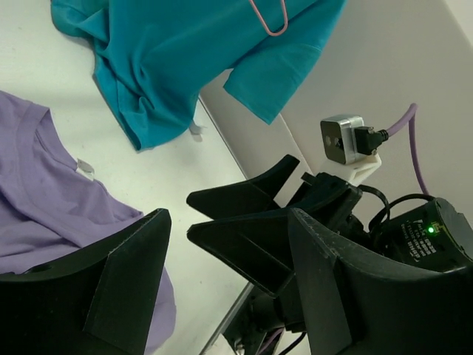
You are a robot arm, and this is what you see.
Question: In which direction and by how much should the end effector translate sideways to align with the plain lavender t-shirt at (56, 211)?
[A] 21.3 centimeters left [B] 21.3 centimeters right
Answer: A

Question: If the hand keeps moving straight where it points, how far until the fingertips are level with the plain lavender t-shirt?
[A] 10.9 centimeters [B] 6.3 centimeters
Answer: A

